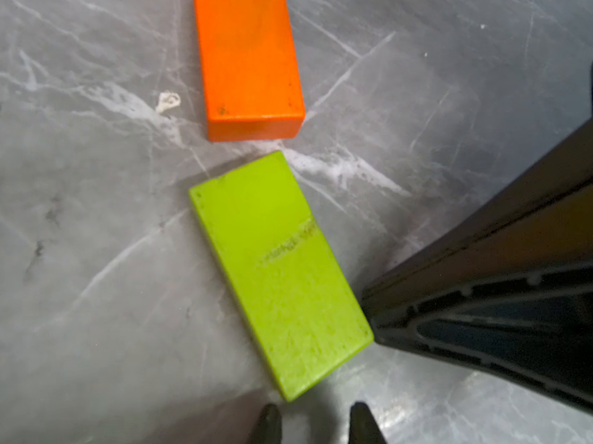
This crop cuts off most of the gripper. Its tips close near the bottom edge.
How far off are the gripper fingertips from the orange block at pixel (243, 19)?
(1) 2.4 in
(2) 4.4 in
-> 2
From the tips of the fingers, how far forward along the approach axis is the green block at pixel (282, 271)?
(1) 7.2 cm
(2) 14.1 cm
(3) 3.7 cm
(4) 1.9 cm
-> 4
